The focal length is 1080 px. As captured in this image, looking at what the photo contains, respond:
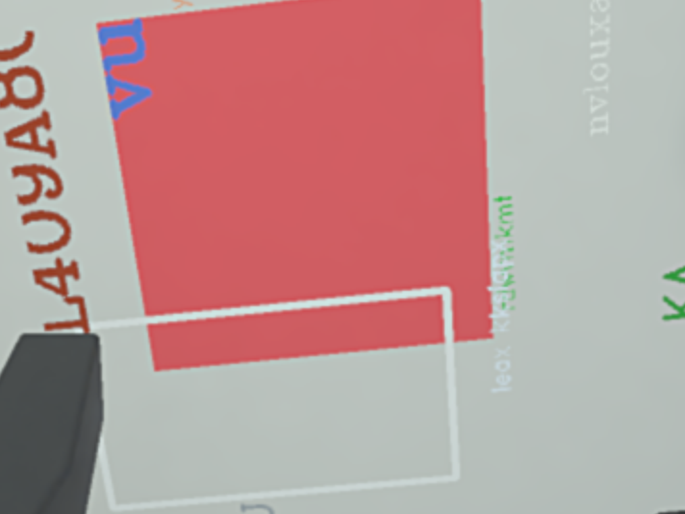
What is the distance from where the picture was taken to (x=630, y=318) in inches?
11.49

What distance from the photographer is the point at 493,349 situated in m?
0.292

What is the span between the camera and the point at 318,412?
0.973 ft

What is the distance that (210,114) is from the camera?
0.844ft

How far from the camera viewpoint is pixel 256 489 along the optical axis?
0.306 metres
